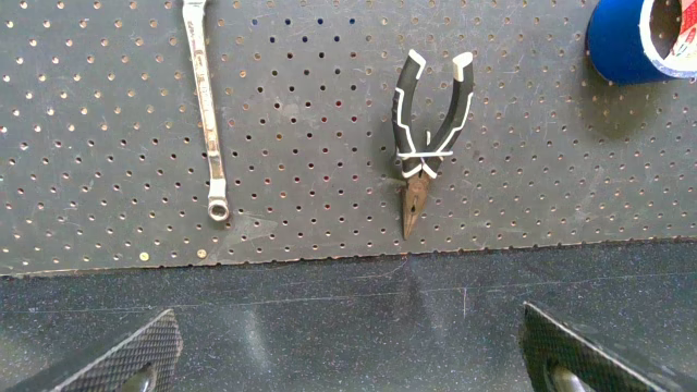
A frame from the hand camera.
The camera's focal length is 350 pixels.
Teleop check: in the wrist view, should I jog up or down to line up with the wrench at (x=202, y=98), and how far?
Relative to where the jaws point in the wrist view, the wrench at (x=202, y=98) is 1.9 cm up.
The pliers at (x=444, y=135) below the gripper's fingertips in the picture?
No.
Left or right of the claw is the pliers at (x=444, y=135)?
To grasp the pliers at (x=444, y=135), the jaws have to slide right.
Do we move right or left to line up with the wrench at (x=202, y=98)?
For alignment with the wrench at (x=202, y=98), the direction of travel is left.
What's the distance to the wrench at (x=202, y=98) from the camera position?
The distance from the camera to the wrench at (x=202, y=98) comes out to 28.0 cm.
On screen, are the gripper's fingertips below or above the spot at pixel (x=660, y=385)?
The gripper's fingertips appear above the spot at pixel (x=660, y=385) in the shot.
